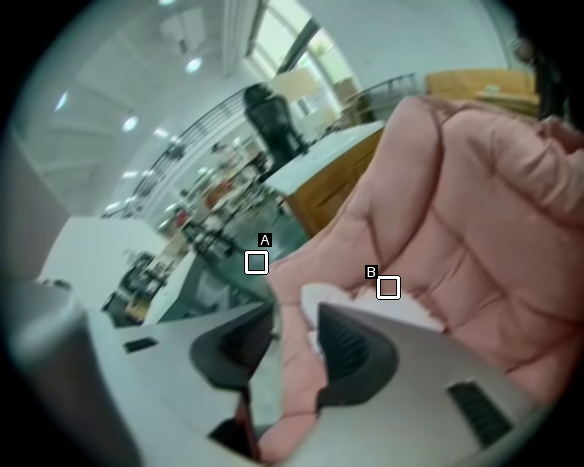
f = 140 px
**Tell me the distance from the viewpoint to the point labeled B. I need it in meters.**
0.37 m

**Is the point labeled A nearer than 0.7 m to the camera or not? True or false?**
False

